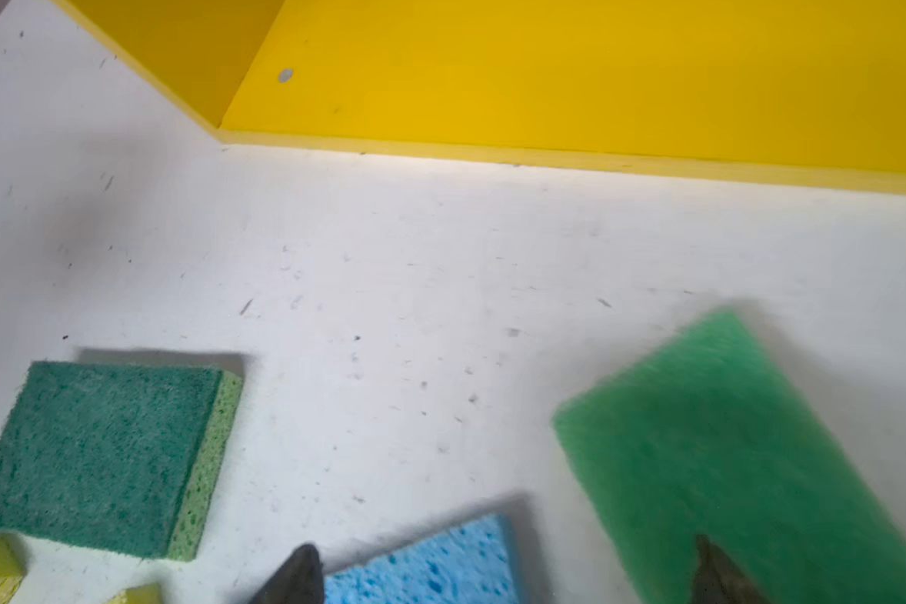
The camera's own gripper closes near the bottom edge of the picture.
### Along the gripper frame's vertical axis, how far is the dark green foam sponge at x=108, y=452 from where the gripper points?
7.2 cm down

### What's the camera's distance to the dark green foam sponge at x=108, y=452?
21.9 cm

